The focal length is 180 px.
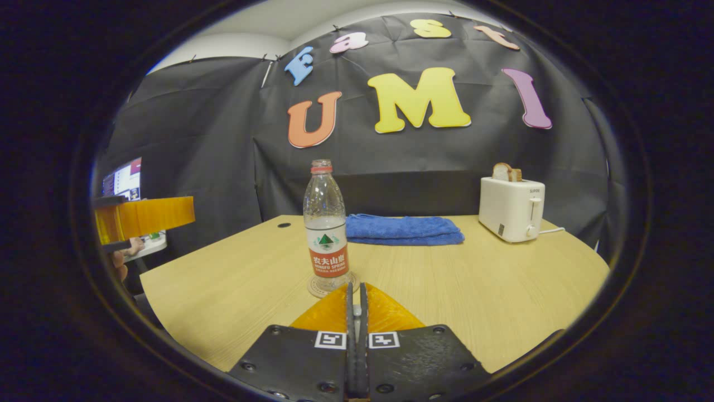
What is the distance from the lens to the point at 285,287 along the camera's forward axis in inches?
10.67

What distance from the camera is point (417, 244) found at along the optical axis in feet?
1.332

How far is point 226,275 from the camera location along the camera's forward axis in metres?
0.290

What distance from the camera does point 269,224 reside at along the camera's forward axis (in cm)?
72.1

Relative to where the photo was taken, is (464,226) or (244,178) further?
(244,178)

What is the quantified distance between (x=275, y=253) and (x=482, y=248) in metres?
0.508

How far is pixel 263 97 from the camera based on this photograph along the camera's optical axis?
2.828ft

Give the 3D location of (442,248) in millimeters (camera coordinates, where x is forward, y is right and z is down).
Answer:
(374, 195, 114)

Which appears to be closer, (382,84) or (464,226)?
(464,226)

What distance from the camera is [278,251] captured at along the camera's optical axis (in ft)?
1.411

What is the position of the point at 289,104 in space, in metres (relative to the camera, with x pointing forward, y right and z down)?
(0.813, -0.393, -0.650)

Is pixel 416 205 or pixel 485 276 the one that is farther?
pixel 416 205

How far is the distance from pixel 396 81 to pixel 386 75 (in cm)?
6.2

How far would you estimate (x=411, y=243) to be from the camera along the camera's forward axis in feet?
1.362

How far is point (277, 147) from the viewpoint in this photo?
83.7 cm

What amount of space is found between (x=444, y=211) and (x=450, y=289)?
414 millimetres

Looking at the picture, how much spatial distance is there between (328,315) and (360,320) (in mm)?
19
